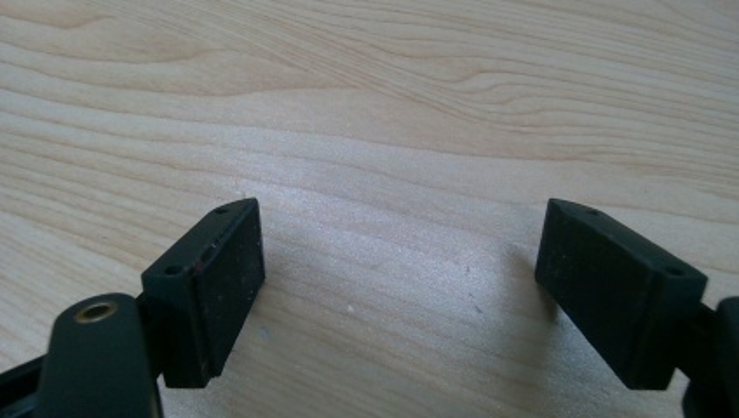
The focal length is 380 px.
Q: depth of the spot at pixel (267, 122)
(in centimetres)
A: 12.7 cm, roughly.
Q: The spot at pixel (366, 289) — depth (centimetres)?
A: 10.1 cm.
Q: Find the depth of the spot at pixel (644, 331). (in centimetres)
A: Its depth is about 6.2 cm.
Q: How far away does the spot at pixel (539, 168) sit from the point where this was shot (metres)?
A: 0.119 m or so.
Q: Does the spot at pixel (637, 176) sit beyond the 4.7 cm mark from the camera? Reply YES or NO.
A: YES
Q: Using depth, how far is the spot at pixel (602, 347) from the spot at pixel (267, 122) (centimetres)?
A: Best guess: 11.0 cm.
